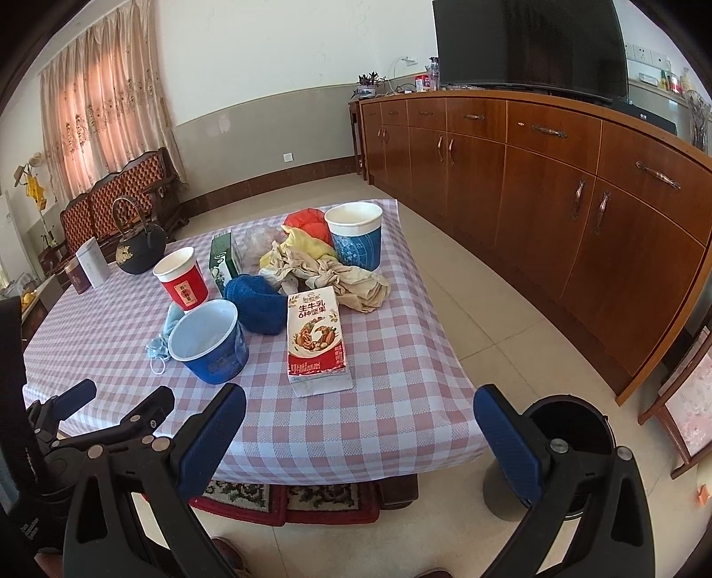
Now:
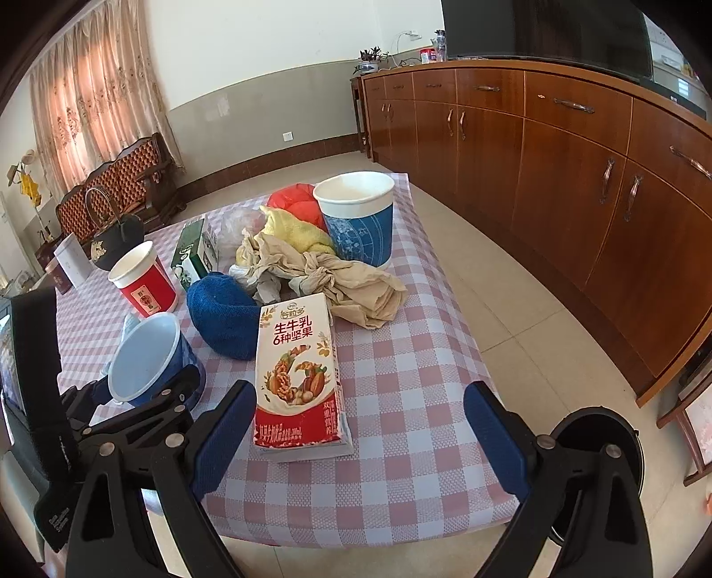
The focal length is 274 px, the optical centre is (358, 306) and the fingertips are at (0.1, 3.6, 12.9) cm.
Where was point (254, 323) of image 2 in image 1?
[282, 306]
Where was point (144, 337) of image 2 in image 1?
[204, 316]
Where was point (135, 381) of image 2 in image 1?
[197, 346]
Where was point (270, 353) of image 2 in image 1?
[297, 323]
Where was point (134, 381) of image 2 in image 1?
[196, 346]
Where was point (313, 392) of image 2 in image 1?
[327, 342]
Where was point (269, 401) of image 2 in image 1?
[297, 350]
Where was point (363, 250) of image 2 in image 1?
[359, 259]
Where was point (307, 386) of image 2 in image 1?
[323, 340]
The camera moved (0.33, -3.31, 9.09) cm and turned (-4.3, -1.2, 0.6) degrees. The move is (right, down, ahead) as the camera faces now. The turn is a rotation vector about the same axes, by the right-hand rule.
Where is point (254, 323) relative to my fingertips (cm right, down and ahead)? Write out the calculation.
In image 1: (282, 306)
Lens distortion: small
Without the rotation = (282, 306) rotated by (4.3, 1.2, -0.6) degrees = (288, 286)
Parallax in y = 286 - 323 = -37 px
Pixels from centre = 286 - 306 = -20 px
Depth = (focal length × move down - pixels from centre × move ahead) / parallax = (274 × (-3.31) - (-20) × 9.09) / (-37) = (-906.94 - (-181.8)) / (-37) = -725.14 / (-37) = 19.6 cm
Right of the camera ≈ -7.9 cm
Down from the camera ≈ 1.3 cm
From the fingertips = (right, down, depth) - fingertips = (-7.9, 1.3, 19.6) - (0.1, 3.6, 12.9) = (-8.0, -2.3, 6.7) cm
Between the fingers? no
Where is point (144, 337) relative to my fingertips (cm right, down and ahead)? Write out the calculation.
In image 1: (204, 316)
Lens distortion: too large to triangulate
Estimated depth ≈ 18.0 cm
Right of the camera ≈ -18.3 cm
Down from the camera ≈ 2.6 cm
From the fingertips = (right, down, depth) - fingertips = (-18.3, 2.6, 18.0) - (0.1, 3.6, 12.9) = (-18.4, -1.0, 5.1) cm
Between the fingers? no
